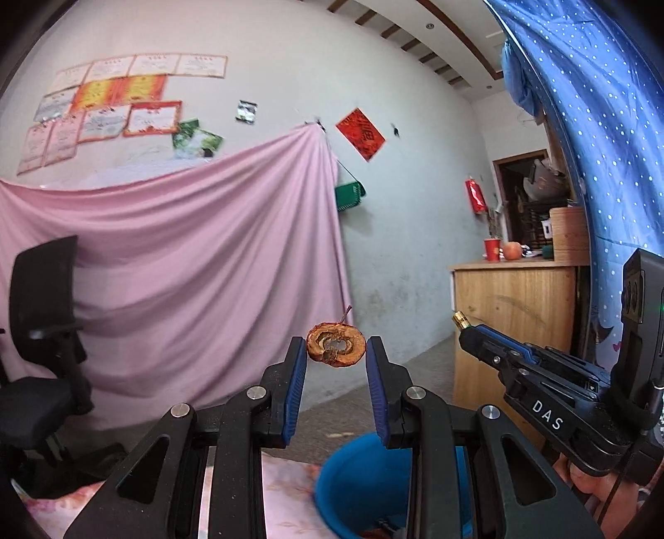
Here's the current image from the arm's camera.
Operator: What's the camera's distance to the pink sheet at (174, 265), in m?
Robot: Approx. 0.85 m
Operator: Give me the depth of the blue bin at (365, 489). Use m.
Robot: Approx. 0.35 m
Operator: From where the camera stands, is point (526, 122) or point (434, 176) closer?
Robot: Point (434, 176)
Operator: Please tell me the depth of point (421, 146) as seen from the camera. Use m.
Robot: Approx. 1.91 m
Operator: What is the direct line distance between the pink sheet at (174, 265) and the blue bin at (365, 489), in m?
Robot: Approx. 0.95 m
Operator: Now determine: point (406, 70) or point (474, 116), which is farther from the camera?
Robot: Point (474, 116)
Operator: distance from camera to point (382, 140), in m?
Robot: Approx. 1.62 m
Operator: Camera-to-point (328, 193) range, in m?
Robot: Approx. 1.25 m
